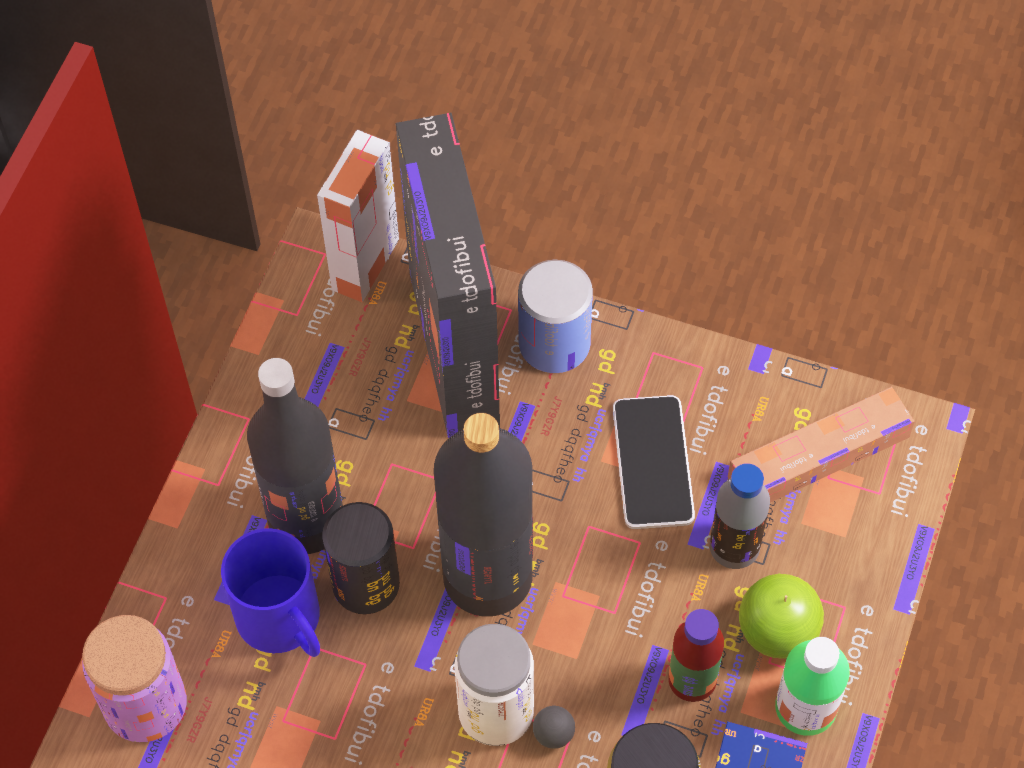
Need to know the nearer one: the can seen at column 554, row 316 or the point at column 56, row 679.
The can seen at column 554, row 316, I think.
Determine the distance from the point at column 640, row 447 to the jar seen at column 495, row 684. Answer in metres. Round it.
Roughly 0.4 metres in a straight line.
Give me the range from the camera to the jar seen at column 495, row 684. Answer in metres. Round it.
It's about 2.0 metres away.
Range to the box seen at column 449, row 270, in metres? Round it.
About 2.0 metres from the camera.
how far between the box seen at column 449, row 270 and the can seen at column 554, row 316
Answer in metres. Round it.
About 0.2 metres, straight-line.
